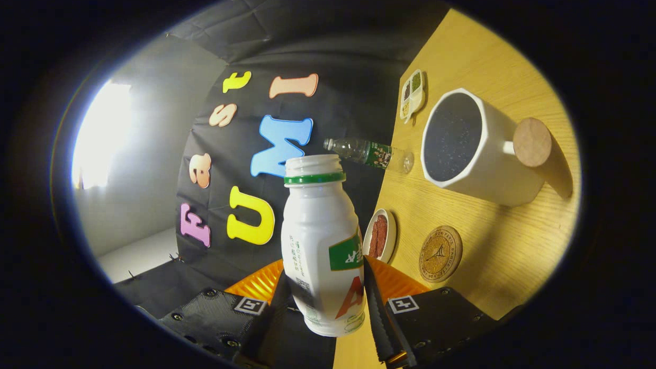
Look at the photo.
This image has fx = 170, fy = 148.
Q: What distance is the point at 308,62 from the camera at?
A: 73 centimetres
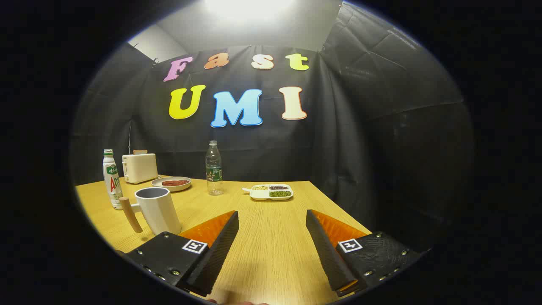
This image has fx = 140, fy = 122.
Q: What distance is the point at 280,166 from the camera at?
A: 87 centimetres
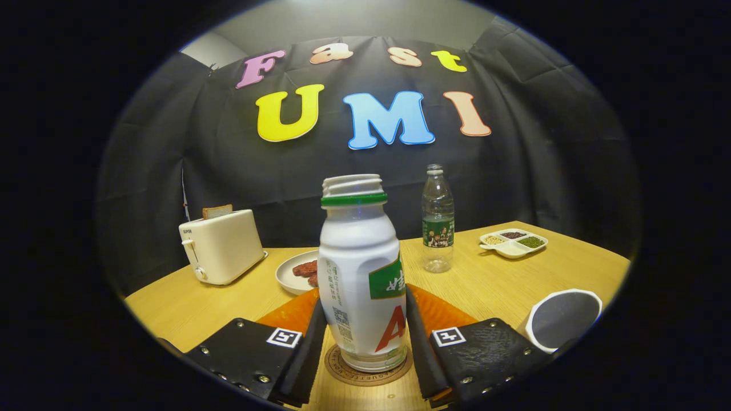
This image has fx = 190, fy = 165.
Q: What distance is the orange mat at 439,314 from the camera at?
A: 9 centimetres
